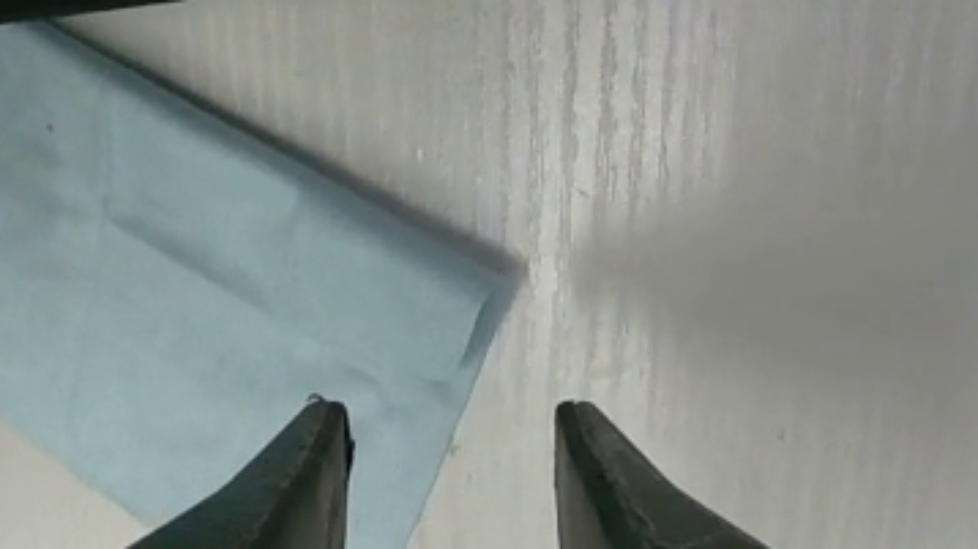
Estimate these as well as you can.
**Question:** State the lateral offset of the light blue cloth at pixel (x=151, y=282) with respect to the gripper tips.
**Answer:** Roughly 6.5 cm left for the light blue cloth at pixel (x=151, y=282).

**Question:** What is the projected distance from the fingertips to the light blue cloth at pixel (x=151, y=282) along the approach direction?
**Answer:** Close to 6.7 cm.

